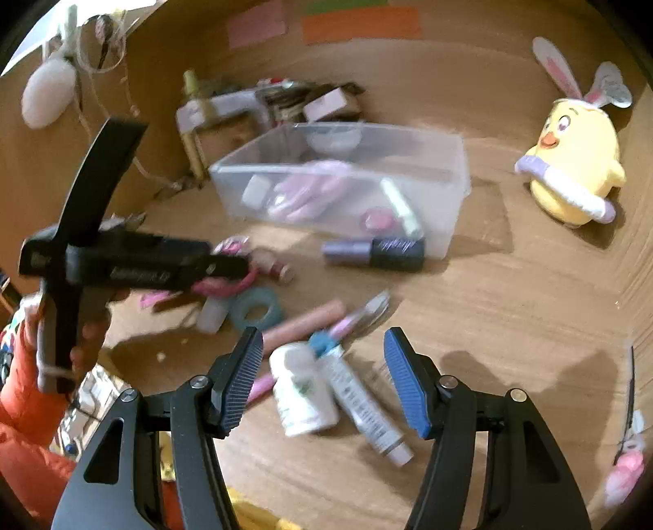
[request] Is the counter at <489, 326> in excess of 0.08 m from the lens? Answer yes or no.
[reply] Yes.
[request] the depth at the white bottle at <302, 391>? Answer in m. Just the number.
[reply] 0.120
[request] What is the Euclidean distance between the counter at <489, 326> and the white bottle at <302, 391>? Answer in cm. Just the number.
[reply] 14.4
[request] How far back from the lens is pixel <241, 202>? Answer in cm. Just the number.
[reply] 27.2
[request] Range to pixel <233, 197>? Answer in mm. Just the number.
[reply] 269
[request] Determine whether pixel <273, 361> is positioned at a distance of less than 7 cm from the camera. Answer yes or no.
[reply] No.
